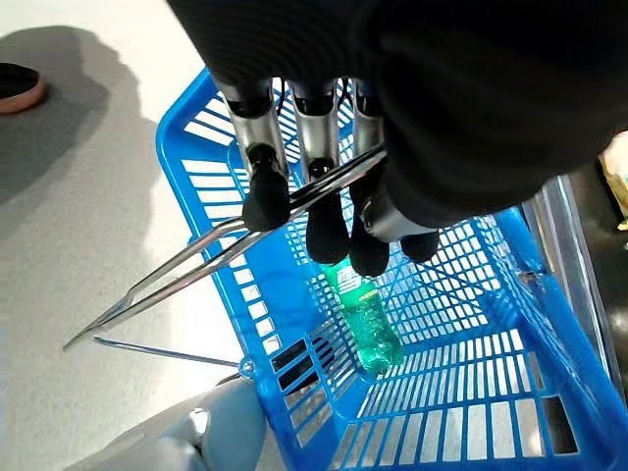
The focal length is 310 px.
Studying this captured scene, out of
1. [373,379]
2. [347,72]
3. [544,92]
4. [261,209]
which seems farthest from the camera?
[373,379]

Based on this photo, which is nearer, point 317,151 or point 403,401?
point 317,151

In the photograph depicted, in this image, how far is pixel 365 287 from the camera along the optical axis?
0.440 meters

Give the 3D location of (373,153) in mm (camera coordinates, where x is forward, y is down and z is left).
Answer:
(113, -37, -19)

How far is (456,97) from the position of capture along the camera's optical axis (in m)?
0.051

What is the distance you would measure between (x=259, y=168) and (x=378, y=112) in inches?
1.98

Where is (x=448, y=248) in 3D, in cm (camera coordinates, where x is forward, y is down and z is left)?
(42.3, -0.6, -17.6)

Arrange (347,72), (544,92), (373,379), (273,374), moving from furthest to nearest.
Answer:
1. (373,379)
2. (273,374)
3. (347,72)
4. (544,92)

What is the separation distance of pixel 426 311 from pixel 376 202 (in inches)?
15.17

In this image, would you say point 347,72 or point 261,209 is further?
point 261,209

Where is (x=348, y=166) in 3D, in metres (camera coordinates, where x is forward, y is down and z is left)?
(0.116, -0.033, -0.011)

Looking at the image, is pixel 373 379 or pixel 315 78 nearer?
pixel 315 78

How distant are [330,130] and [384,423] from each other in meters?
0.326

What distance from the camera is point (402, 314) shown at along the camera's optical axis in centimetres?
45.7

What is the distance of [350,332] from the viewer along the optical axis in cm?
44.9

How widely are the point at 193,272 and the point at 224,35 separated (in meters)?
0.120

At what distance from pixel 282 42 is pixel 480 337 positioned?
43.2 centimetres

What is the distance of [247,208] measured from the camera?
114 mm

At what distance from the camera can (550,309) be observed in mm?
197

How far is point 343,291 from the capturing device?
1.447 feet

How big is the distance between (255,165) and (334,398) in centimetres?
32.9

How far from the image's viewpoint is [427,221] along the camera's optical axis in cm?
8.0

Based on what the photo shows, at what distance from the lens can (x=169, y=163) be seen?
1.072 ft
